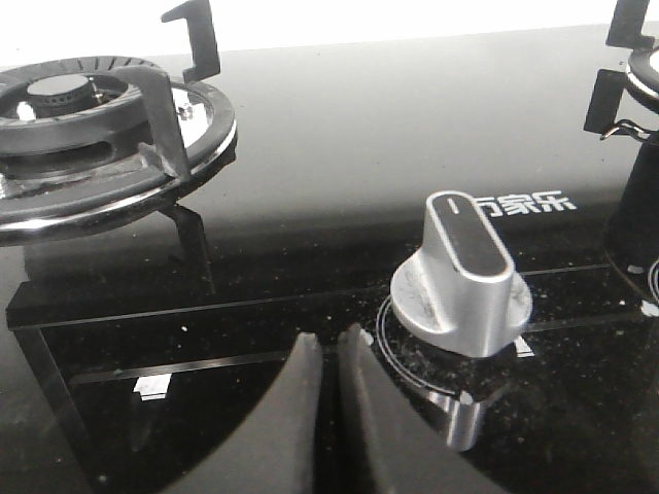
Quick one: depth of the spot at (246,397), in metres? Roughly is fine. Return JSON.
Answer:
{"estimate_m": 0.15}
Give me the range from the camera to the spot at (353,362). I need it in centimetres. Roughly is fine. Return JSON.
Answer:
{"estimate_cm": 10}
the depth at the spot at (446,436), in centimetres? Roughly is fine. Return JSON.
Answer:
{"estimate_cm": 14}
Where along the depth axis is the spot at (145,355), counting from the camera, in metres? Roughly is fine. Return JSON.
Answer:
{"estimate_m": 0.17}
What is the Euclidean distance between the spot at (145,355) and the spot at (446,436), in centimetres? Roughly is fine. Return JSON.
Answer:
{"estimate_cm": 10}
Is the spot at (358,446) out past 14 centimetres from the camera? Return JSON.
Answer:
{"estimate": false}
